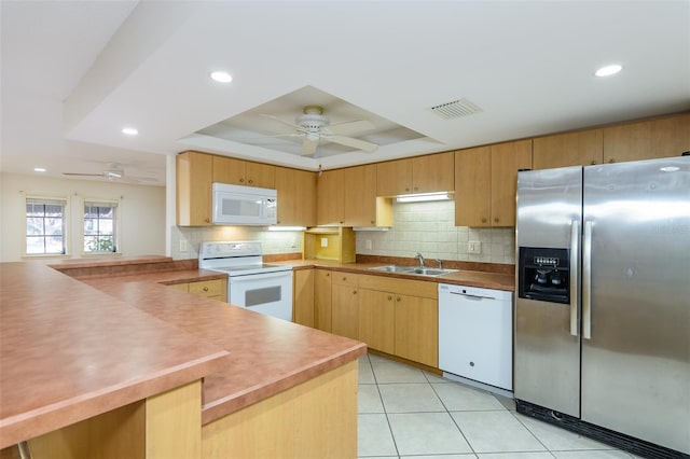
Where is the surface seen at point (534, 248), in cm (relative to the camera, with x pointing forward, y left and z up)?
(238, -133, -13)

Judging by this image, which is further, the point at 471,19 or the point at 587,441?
the point at 587,441

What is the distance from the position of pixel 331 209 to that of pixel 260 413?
3498 millimetres

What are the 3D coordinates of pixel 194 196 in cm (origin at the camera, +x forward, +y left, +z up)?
(335, 149, 33)

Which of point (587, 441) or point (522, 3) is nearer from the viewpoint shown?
point (522, 3)

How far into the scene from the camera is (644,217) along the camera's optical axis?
6.51ft

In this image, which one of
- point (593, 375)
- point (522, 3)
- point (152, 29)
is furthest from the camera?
point (593, 375)

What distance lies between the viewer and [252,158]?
370 centimetres

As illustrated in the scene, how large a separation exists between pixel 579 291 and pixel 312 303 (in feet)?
8.92

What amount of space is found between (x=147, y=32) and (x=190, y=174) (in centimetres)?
192

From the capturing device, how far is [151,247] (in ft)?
24.5

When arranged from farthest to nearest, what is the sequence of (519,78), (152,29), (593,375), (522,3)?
(593,375), (519,78), (152,29), (522,3)

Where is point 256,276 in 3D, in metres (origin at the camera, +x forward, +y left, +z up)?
(3.46, 0.91, -0.48)

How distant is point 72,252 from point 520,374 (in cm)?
753

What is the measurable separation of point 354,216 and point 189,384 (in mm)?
3392

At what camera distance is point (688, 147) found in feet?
7.09

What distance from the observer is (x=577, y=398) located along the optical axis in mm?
2197

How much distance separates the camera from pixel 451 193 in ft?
11.0

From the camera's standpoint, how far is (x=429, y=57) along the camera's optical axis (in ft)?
5.18

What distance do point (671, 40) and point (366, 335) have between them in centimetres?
307

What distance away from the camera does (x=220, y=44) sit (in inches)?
56.5

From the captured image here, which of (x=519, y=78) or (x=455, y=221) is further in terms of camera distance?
(x=455, y=221)

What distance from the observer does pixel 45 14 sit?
1.70 meters
